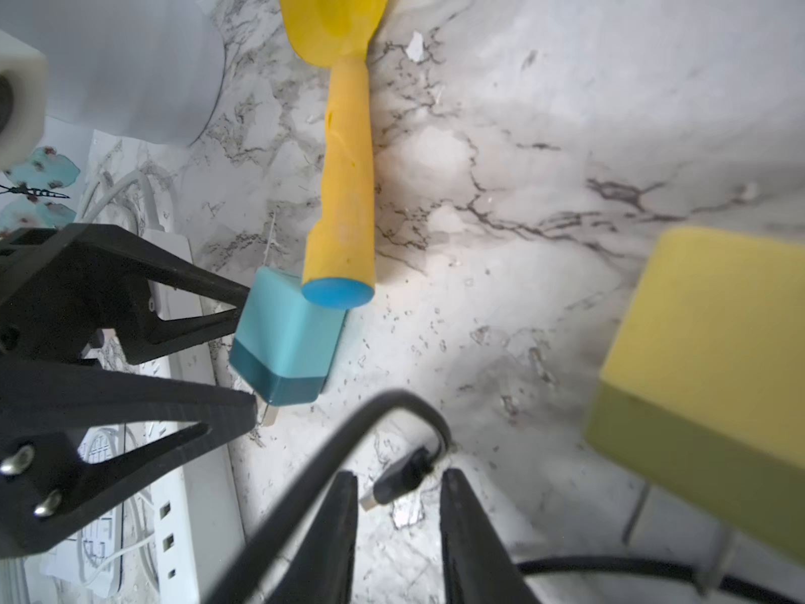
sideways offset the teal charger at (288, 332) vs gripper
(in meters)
0.040 meters left

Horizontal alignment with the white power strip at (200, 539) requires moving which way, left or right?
Left

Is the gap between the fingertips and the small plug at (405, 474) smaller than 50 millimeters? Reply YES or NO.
YES

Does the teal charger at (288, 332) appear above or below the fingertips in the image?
Above

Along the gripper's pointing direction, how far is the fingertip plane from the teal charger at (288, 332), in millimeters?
Roughly 48 millimeters

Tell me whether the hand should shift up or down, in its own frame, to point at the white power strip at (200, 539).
Down

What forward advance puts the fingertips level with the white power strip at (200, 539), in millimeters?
Roughly 32 millimeters

